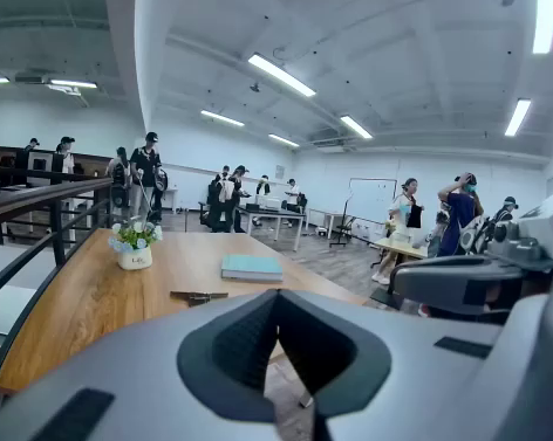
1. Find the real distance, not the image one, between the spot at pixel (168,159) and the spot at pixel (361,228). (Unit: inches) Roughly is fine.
approx 213 in
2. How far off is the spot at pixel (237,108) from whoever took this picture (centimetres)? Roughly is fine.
Depth: 400 cm.
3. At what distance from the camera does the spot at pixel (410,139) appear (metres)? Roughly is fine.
Approximately 3.42 m.
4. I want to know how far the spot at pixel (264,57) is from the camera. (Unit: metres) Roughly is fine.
About 1.54 m from the camera.
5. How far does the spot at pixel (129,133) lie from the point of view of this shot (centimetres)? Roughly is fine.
Looks like 329 cm.
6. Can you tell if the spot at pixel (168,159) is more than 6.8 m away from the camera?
no
